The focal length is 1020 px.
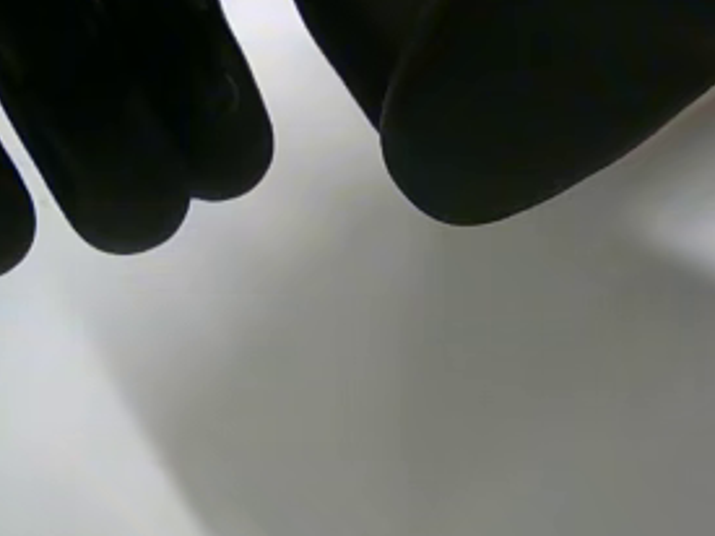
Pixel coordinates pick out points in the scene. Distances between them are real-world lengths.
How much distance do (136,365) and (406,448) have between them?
0.233 ft

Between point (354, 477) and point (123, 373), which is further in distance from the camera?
point (123, 373)

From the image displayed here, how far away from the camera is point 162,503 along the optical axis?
19.9cm

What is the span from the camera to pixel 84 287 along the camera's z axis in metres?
0.244

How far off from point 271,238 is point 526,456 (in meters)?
0.080

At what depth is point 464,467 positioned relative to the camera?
0.175 metres

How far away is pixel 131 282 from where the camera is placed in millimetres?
237

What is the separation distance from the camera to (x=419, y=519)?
0.174 metres

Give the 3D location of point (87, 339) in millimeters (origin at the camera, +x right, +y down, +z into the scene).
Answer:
(-64, 17, 236)

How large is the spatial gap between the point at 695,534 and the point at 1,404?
15.7 centimetres

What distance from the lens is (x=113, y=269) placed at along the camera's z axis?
0.796ft

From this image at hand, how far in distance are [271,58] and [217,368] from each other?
8.8 cm

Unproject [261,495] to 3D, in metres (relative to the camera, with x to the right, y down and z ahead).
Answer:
(-0.018, 0.043, 0.191)

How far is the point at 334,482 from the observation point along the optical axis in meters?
0.185

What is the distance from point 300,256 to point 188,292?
0.029m

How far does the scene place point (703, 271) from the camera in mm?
179

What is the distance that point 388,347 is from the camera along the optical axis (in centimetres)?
19.6

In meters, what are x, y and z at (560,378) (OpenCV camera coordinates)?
(0.034, 0.019, 0.179)
